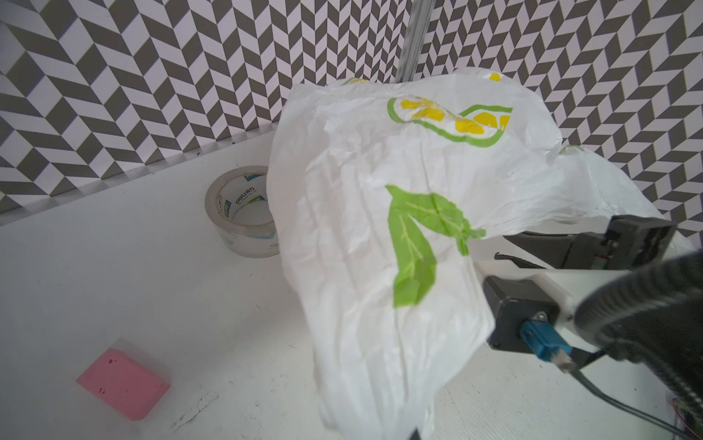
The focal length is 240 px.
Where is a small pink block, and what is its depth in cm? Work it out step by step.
Pixel: (123, 384)
Edge pixels: (93, 363), (154, 405)
Span in the image = sqrt((154 - 93)**2 + (405 - 363)**2) = 74 px
Real span ~ 6.3 cm
Distance from the camera = focal length * real span / span in the image = 240 * 6.3 / 74 = 20.4 cm
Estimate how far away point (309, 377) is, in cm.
25.6
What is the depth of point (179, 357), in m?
0.240
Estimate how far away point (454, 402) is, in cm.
27.5
